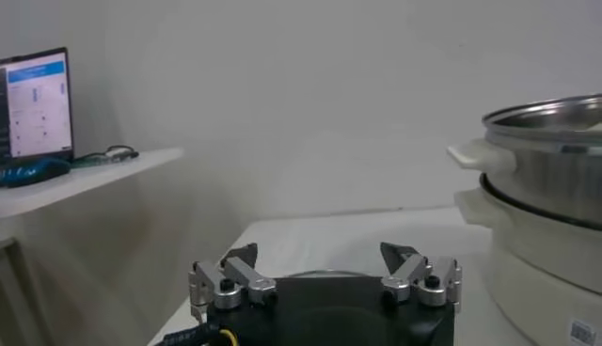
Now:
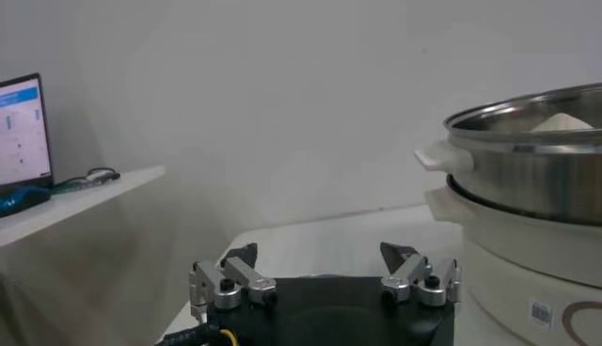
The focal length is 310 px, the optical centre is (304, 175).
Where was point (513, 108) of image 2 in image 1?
[561, 109]
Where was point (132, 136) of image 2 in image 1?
[152, 117]
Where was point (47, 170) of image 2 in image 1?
[68, 144]
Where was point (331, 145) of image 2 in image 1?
[353, 138]
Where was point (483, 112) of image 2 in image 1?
[528, 111]
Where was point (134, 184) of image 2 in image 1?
[151, 164]
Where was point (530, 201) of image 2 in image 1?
[580, 209]
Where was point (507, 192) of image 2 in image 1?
[553, 197]
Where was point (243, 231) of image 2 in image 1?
[255, 221]
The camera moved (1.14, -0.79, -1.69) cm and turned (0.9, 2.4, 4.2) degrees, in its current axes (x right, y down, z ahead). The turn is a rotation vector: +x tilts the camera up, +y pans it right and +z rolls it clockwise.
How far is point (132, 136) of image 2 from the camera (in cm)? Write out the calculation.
Match in image 1: (152, 117)
Lens distortion: small
Without the rotation = (152, 117) rotated by (-0.9, -2.4, -4.2) degrees = (132, 133)
Shift in y = 133 - 136 = -3 px, too small to triangulate
Depth by eye: about 75.4 cm
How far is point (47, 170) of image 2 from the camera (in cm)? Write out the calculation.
Match in image 1: (68, 144)
Lens distortion: small
Without the rotation = (68, 144) rotated by (-0.9, -2.4, -4.2) degrees = (46, 166)
Shift in y = 166 - 170 = -4 px, too small to triangulate
Depth by eye: about 66.9 cm
